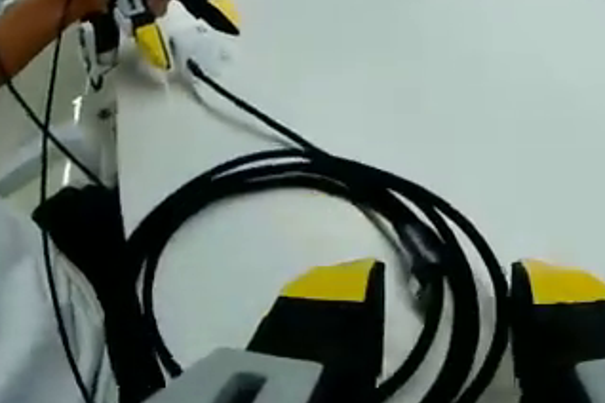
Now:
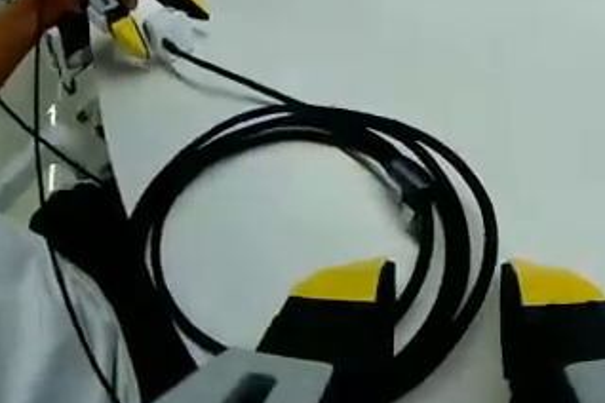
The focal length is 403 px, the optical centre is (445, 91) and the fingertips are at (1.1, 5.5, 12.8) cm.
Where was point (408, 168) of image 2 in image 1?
[421, 236]
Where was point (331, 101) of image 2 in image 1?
[352, 153]
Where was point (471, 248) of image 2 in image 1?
[481, 331]
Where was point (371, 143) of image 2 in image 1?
[387, 204]
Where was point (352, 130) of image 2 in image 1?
[370, 187]
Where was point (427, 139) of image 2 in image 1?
[445, 207]
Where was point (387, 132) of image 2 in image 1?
[405, 194]
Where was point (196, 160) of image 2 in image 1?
[204, 194]
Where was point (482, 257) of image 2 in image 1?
[491, 340]
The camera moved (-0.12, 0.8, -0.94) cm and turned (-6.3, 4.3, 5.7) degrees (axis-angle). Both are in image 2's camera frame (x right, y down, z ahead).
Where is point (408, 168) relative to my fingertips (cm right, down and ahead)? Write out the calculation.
Same point in image 1: (421, 236)
Lens distortion: too large to triangulate
Depth by eye ≈ 16.0 cm
Right of the camera = (x − centre x) × depth / focal length = (408 − 445) × 16.0 / 403 = -1.5 cm
Down from the camera = (y − centre y) × depth / focal length = (168 − 91) × 16.0 / 403 = 3.1 cm
From the fingertips = (right, down, depth) − fingertips = (-1.5, 3.1, 16.0) − (1.1, 5.5, 12.8) = (-2.6, -2.4, 3.2) cm
If I closed now, would that point be between the fingertips? no
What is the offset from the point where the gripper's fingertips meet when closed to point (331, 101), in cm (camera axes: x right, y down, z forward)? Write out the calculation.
Same point in image 1: (352, 153)
Lens distortion: too large to triangulate
Depth by eye ≈ 22.2 cm
Right of the camera = (x − centre x) × depth / focal length = (331 − 445) × 22.2 / 403 = -6.3 cm
Down from the camera = (y − centre y) × depth / focal length = (101 − 91) × 22.2 / 403 = 0.6 cm
From the fingertips = (right, down, depth) − fingertips = (-6.3, 0.6, 22.2) − (1.1, 5.5, 12.8) = (-7.4, -4.9, 9.4) cm
If I closed now, would that point be between the fingertips? no
